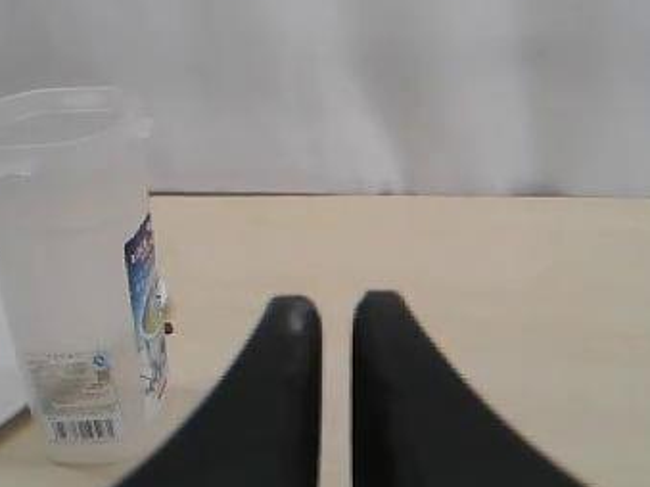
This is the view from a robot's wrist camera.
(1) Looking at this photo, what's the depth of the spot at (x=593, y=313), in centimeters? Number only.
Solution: 55.2
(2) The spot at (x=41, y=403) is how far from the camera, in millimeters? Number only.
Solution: 444
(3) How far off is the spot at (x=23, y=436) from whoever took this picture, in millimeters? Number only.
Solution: 490
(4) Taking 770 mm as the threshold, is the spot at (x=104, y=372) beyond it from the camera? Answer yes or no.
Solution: no
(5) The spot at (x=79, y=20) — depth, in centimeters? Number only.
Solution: 68.8
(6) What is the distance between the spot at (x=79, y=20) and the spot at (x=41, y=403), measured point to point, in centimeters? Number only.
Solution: 34.6
